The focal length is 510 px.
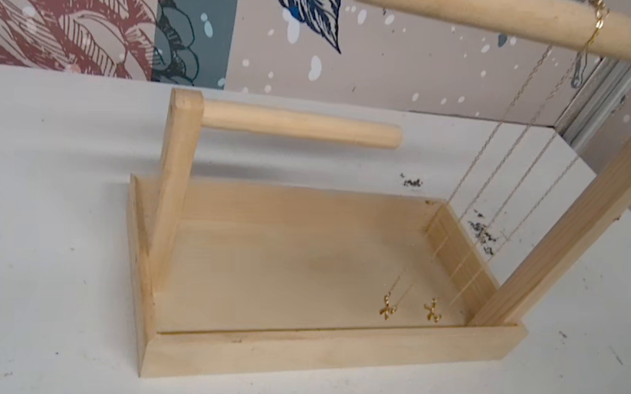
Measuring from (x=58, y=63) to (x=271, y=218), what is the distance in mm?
294

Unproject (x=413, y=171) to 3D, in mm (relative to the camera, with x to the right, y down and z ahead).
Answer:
(109, -23, 622)

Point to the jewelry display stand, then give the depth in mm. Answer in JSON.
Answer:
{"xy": [321, 349], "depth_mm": 351}

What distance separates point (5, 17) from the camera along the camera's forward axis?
50.9cm

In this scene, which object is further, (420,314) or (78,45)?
(78,45)

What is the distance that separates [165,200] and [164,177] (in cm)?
1.5

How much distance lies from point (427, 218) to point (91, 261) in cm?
31.5

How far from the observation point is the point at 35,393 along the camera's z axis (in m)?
0.279

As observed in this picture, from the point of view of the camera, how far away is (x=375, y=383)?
378 mm

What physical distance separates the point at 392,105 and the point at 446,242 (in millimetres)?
299

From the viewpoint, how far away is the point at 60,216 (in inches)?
15.18

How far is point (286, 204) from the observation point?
0.463 m

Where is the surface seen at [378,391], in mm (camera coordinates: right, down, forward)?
(46, 136, 374)

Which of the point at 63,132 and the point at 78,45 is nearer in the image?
the point at 63,132

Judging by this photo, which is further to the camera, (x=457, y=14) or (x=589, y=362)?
(x=589, y=362)

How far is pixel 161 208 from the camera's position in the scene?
0.313 metres

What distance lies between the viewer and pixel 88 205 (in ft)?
1.330

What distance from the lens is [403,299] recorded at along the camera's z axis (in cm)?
45.2
